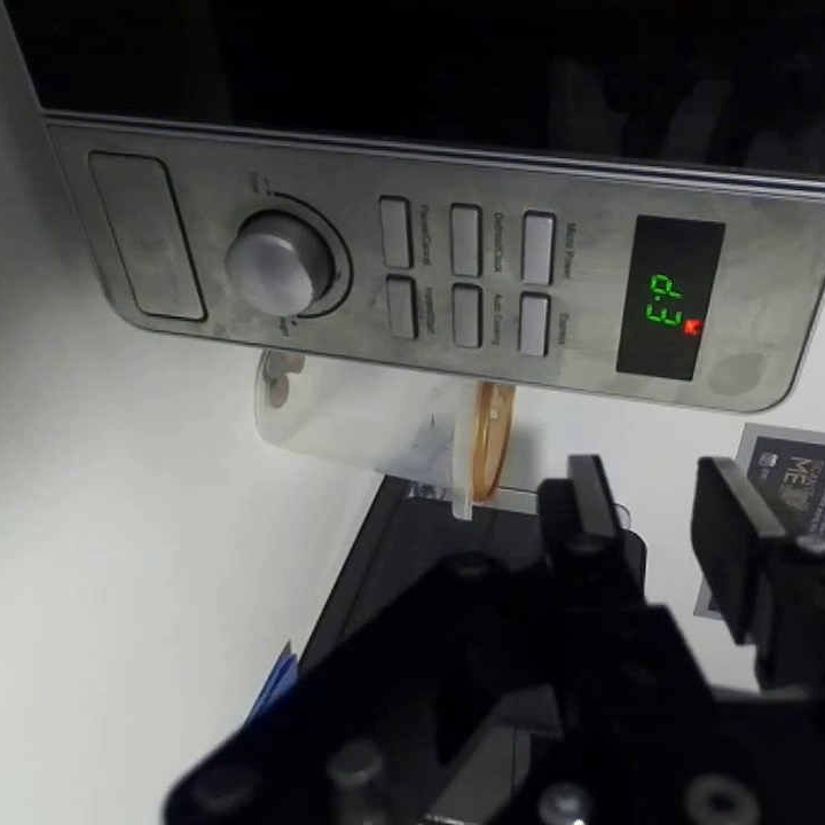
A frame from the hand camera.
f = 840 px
What's the distance to the round knob from the camera position?
a. 25.1 centimeters
b. 41.5 centimeters
Answer: a
How wide is the lit display from the gripper's point of view?
a. 5.1 centimeters
b. 2.4 centimeters
Answer: b
How wide is the round knob where the fingers would close on it?
a. 5.9 centimeters
b. 3.0 centimeters
Answer: b
Tell me how far into the scene the lit display sits, measured from the camera.
a. 15.9 centimeters
b. 23.5 centimeters
Answer: b
